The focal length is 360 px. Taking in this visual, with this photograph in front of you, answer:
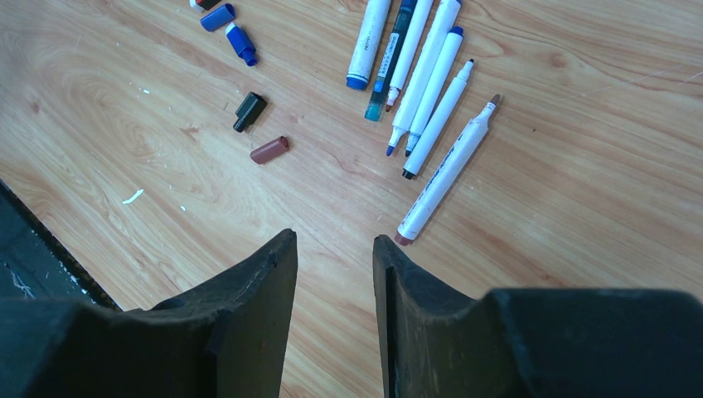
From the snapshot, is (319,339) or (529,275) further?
(319,339)

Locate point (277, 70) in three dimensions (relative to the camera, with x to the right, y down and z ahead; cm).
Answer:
(-5.7, -10.2, 28.7)

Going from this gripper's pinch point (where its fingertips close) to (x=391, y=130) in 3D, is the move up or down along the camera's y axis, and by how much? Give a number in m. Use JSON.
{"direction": "up", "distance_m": 0.064}

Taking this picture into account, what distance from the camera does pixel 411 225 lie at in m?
0.232

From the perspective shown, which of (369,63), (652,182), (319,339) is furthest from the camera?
(319,339)

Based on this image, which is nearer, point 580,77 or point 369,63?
point 580,77

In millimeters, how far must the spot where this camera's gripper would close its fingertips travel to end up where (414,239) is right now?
106

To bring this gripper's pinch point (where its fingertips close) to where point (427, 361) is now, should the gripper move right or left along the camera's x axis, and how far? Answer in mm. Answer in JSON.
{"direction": "right", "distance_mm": 18}

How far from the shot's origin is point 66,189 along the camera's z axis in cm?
40.5

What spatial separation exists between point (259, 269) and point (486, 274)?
17.0 cm

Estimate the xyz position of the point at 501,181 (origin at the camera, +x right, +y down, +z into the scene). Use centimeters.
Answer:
(9.5, -1.0, 22.0)

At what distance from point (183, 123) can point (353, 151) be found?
0.575ft

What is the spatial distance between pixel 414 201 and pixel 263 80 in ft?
0.527

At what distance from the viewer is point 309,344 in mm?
276

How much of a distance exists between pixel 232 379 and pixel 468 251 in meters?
0.188

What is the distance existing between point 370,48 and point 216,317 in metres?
0.221

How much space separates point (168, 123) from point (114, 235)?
0.449ft

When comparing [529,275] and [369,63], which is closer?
[529,275]

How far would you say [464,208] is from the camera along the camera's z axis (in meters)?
0.229

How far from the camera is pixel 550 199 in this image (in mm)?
209

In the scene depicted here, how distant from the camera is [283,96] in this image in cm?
28.5

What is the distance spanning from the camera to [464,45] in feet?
0.750

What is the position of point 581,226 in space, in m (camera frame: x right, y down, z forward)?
(0.135, 0.017, 0.203)

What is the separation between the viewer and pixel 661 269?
18.8 centimetres

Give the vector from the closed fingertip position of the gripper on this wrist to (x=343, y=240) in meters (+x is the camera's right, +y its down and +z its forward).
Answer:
(0.003, 0.014, 0.115)

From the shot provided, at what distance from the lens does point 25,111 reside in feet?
1.439

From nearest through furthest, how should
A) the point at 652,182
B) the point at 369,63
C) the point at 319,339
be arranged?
the point at 652,182 < the point at 369,63 < the point at 319,339
